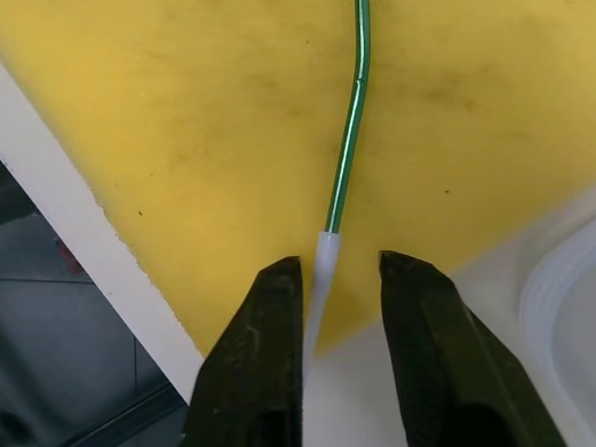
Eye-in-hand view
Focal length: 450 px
Say the depth of point column 212, row 365. Report lengths in millimeters. Return JSON.
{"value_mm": 65}
Depth estimate for point column 239, row 335, please. Report lengths in millimeters. Return JSON.
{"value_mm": 69}
What is the distance between the camera and point column 249, row 262? Report lengths in millimeters. Return JSON.
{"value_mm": 106}
Distance between point column 468, row 189 and point column 495, row 223 please
Report lengths in millimeters. Return JSON.
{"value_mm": 11}
distance from camera to point column 468, row 189? Report lengths in millimeters. Return JSON.
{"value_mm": 104}
How far off is point column 237, row 144 from whoever took this picture? Report lengths in millimeters. Return JSON.
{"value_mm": 104}
What's the distance from my viewpoint to point column 495, row 223? Report lengths in millimeters. Return JSON.
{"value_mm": 105}
